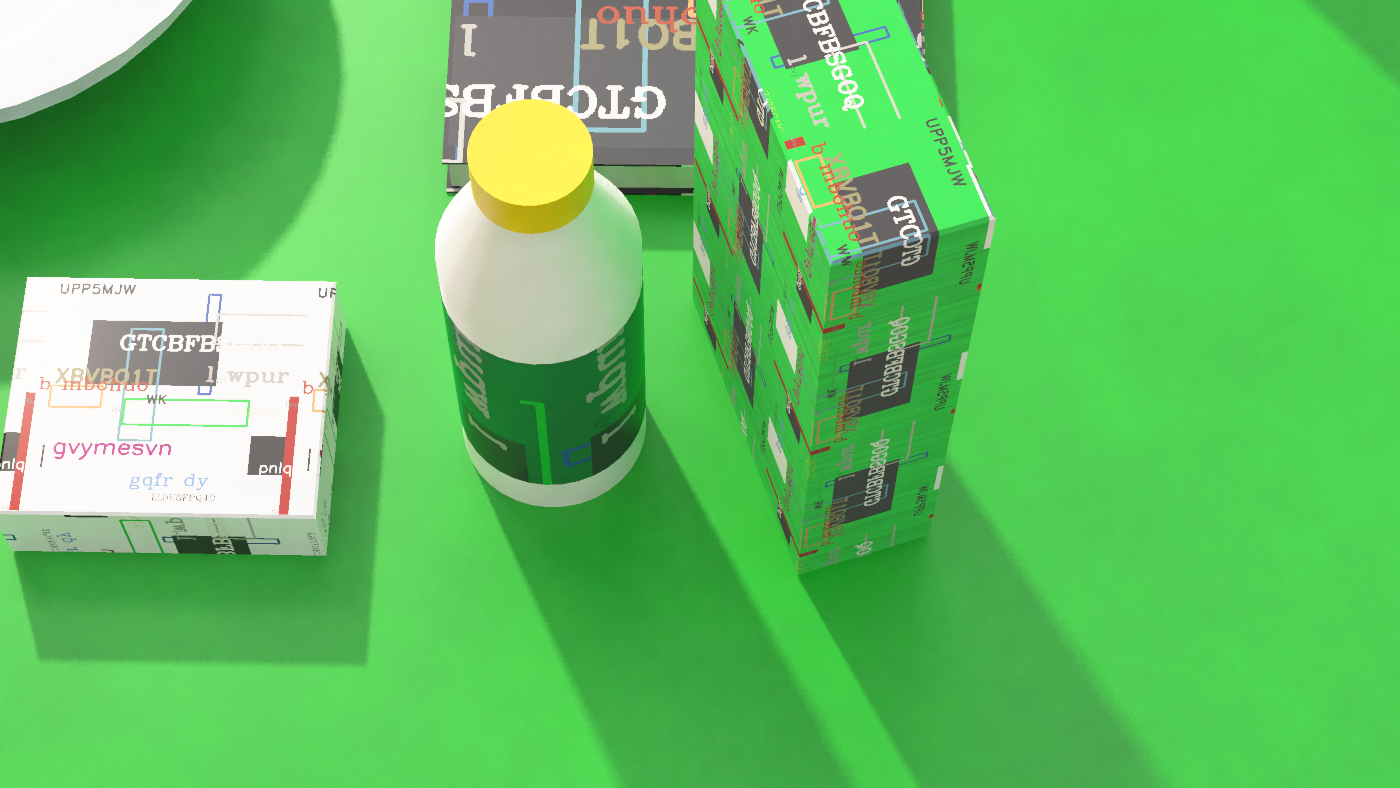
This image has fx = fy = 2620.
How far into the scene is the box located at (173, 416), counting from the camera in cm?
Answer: Its depth is about 72.4 centimeters.
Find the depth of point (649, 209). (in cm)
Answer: Around 78.7 centimeters.
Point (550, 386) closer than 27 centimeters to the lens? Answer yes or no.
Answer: no
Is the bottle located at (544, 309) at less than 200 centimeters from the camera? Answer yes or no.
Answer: yes
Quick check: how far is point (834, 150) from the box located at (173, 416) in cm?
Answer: Roughly 22.9 centimeters.
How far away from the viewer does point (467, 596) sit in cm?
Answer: It's roughly 72.9 centimeters from the lens.
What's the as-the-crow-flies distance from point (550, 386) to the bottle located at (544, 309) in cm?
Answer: It's about 3.5 centimeters.
